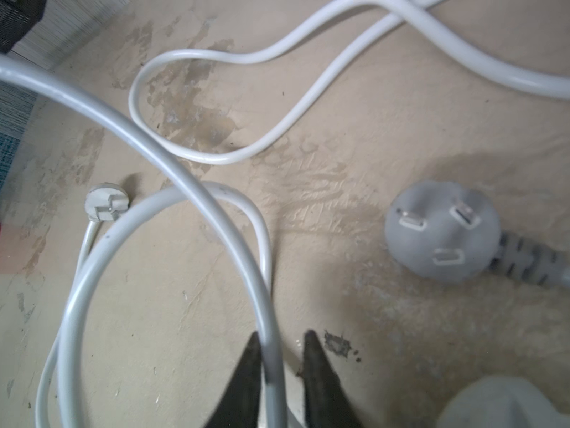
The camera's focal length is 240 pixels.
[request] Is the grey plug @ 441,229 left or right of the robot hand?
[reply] right
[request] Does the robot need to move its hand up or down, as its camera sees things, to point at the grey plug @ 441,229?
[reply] up
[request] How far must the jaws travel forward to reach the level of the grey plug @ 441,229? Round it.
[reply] 1 centimetre
